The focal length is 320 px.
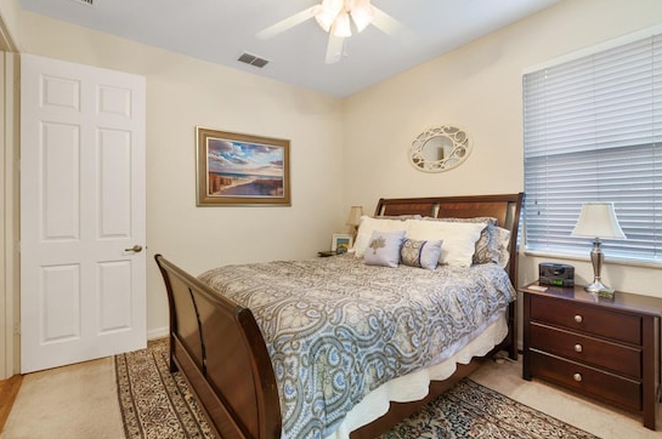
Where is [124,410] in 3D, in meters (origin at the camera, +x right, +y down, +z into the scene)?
(-1.31, 1.21, 2.03)

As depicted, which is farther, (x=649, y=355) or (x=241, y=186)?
(x=241, y=186)

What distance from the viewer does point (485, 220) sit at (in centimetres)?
279

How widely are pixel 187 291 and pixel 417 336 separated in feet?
4.40

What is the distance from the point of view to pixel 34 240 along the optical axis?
253 centimetres

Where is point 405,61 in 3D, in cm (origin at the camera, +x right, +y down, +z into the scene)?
(84, -179, 355)

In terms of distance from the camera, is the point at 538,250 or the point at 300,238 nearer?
the point at 538,250

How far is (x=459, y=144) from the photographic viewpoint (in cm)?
324

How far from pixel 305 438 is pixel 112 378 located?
6.77 ft

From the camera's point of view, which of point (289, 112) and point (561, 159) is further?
point (289, 112)

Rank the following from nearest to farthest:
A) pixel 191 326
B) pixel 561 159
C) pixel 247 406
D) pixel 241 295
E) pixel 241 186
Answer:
pixel 247 406, pixel 241 295, pixel 191 326, pixel 561 159, pixel 241 186

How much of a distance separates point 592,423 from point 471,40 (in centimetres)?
324

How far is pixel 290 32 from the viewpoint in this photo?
2.94 m

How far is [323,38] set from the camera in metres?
3.06

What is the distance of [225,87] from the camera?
363 cm

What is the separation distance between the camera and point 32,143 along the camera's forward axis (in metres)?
2.52

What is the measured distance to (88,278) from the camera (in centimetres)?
272

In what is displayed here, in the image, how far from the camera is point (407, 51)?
10.9ft

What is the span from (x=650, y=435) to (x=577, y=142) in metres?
2.00

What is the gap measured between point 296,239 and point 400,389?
2854 mm

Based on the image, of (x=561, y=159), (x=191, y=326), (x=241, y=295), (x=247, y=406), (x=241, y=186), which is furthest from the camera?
(x=241, y=186)

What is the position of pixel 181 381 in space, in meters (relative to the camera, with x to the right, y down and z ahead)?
(-1.11, 1.20, 2.37)

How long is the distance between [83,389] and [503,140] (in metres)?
3.94
